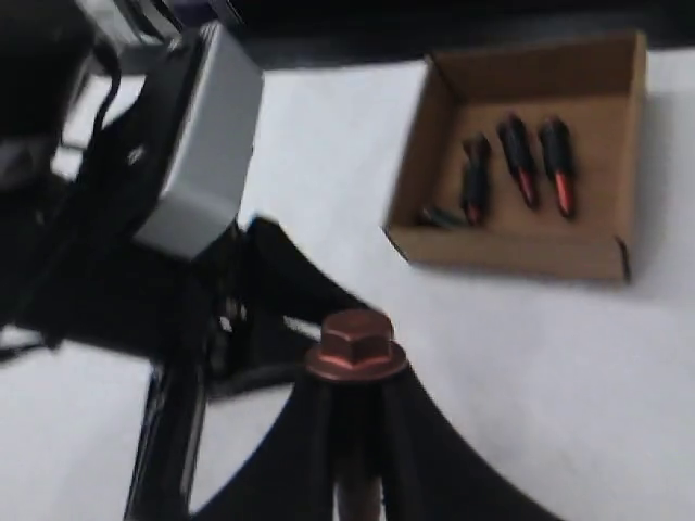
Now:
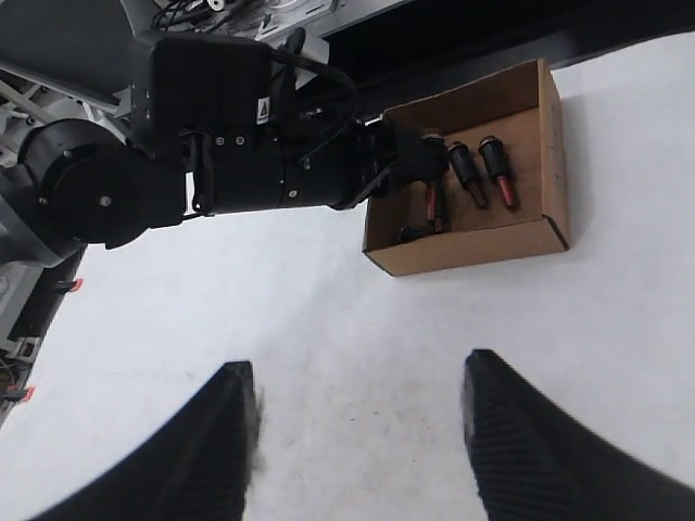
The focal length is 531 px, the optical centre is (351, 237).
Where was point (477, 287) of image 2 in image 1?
[507, 298]
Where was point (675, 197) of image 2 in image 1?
out of view
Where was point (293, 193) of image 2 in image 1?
moved
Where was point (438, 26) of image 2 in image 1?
out of view
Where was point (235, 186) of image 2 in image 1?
moved
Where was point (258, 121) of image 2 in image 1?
moved
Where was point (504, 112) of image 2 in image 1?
[577, 91]
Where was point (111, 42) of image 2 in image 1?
out of view
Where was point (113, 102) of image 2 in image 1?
out of view
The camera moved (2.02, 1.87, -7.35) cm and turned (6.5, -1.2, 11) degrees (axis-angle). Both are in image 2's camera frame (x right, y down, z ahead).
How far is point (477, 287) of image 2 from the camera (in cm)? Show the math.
Same point in image 1: (507, 298)
Lens distortion: small
Without the rotation = (507, 298) rotated by (-6.5, 1.2, -11) degrees = (537, 327)
Disparity in x = 537 − 477 = 60 px
Pixels from centre = 537 − 351 = 186 px
Depth = (focal length × move right − pixels from centre × move ahead) / disparity = (531 × 2.02 − 186 × (-7.35)) / 60 = (1072.62 − (-1367.1)) / 60 = 2439.72 / 60 = 40.7 cm
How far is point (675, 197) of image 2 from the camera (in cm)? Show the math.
Same point in image 1: out of view, so can't triangulate
Depth ≈ 35.9 cm
